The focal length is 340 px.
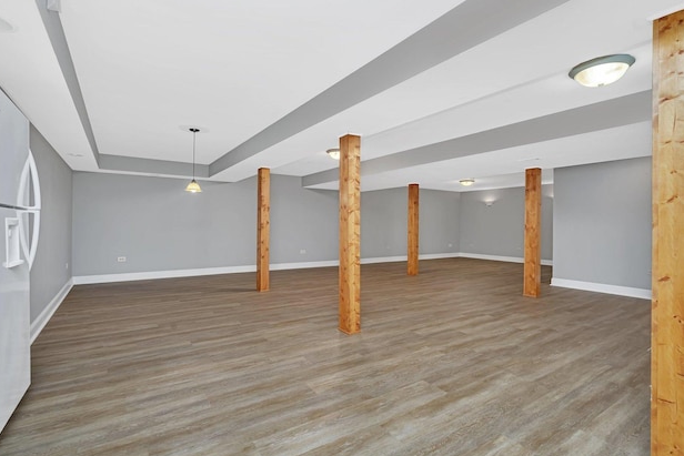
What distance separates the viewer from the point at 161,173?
7.26 meters

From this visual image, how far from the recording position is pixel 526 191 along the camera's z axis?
6315mm

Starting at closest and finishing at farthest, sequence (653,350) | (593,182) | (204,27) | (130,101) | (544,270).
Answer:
(653,350) < (204,27) < (130,101) < (593,182) < (544,270)

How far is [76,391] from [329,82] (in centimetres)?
325

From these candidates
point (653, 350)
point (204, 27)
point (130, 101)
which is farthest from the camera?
point (130, 101)

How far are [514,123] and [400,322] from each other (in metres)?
3.05

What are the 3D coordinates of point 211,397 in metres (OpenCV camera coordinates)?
(-0.97, 1.27, 2.54)

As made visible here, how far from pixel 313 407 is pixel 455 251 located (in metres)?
11.9

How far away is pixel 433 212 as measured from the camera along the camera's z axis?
12643 millimetres

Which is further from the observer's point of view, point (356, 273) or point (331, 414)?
point (356, 273)

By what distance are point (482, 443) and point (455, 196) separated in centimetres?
1214

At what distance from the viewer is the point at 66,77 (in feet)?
8.29

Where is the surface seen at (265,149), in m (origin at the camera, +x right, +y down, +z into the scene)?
(-1.08, -1.12, 4.83)

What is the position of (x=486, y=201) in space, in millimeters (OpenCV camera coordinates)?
(5319, -978, 12425)

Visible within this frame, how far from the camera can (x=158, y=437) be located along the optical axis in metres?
2.06

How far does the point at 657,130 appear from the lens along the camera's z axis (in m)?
1.62

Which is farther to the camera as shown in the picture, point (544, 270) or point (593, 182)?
point (544, 270)

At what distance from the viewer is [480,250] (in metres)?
12.7

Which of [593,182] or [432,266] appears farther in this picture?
[432,266]

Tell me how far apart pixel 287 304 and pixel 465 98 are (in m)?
4.01

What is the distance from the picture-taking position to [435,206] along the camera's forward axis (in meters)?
12.7

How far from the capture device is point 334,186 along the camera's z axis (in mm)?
9696

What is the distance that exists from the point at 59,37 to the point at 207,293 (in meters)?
4.78
